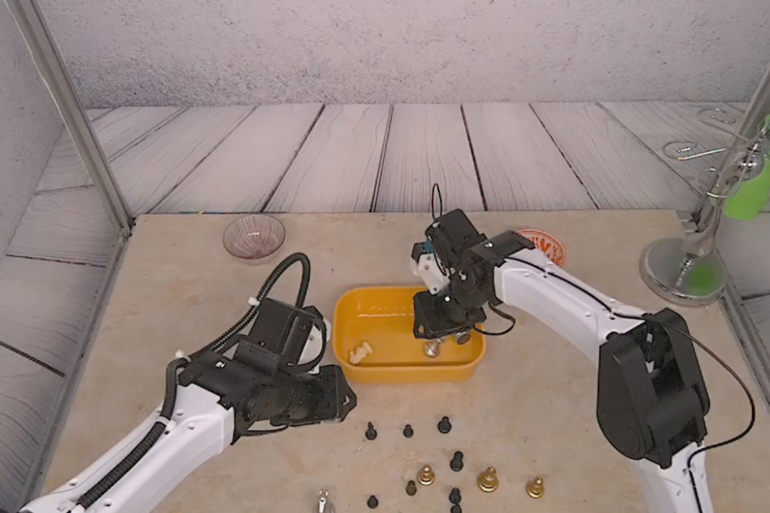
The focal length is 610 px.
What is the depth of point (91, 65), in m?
1.02
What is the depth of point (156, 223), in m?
1.25
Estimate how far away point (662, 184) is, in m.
1.22
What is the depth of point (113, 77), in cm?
103.3
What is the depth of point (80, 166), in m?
1.13
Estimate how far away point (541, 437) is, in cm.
93.7
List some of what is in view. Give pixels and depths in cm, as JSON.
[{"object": "small clear glass bowl", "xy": [253, 238], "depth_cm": 118.3}, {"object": "green cup on stand", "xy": [746, 201], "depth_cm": 101.8}]
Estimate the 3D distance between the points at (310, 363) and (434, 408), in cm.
32.9
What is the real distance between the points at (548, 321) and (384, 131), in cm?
56.9
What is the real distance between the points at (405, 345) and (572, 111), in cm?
51.1
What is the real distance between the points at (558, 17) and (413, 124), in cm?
29.8
